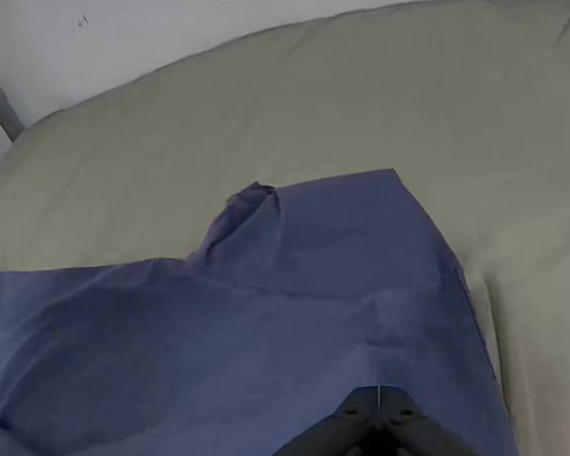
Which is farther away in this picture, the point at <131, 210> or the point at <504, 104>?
the point at <131, 210>

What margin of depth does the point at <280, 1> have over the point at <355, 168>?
0.543 meters

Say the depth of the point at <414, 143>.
0.328 meters

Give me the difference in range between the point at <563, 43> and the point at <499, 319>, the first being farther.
0.191 meters

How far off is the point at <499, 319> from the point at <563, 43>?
0.486 meters

